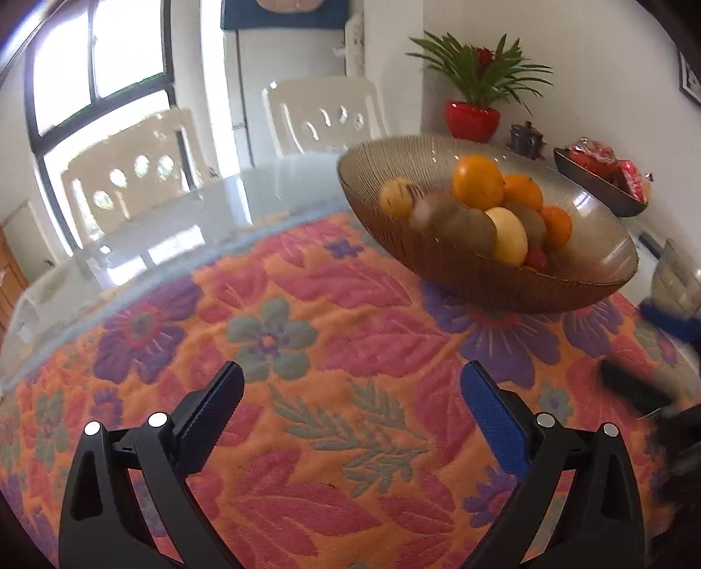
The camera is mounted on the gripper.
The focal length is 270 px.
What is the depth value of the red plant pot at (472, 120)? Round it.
Around 54cm.
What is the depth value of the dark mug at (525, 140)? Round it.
Around 42cm.
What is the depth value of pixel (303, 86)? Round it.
Around 52cm.
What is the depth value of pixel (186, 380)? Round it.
Around 14cm.
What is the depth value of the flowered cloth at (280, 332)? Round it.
Around 17cm.
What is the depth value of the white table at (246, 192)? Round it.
Around 36cm.
